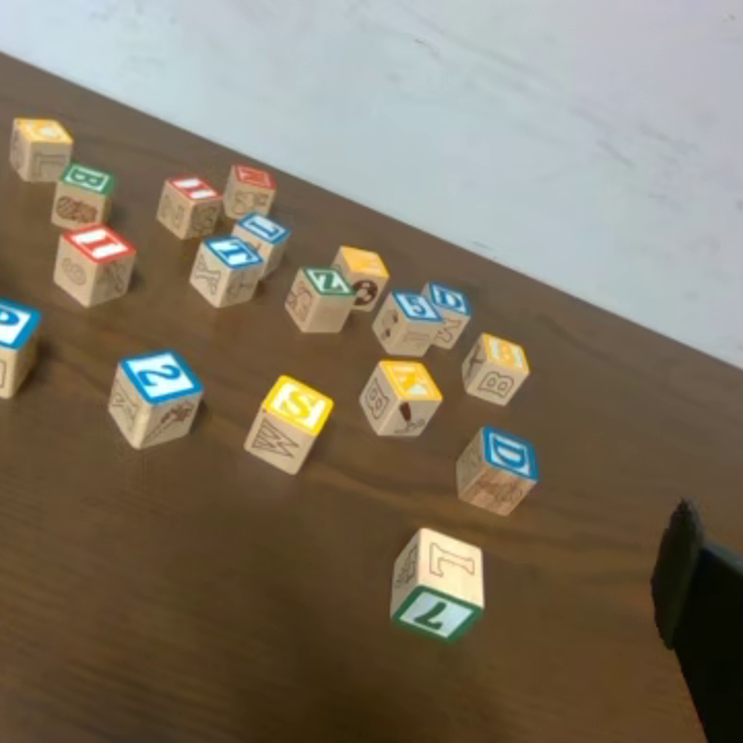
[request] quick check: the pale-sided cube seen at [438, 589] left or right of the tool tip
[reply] right
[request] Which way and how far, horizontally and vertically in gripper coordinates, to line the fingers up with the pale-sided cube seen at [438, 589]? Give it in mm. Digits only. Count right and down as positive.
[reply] [53, 121]
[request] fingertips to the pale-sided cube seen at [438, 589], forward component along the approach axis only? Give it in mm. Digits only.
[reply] 136
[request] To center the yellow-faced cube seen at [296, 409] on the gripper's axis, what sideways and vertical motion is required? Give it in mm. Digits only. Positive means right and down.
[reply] [-6, 79]
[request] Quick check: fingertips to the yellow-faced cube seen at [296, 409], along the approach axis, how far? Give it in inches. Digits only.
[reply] 8
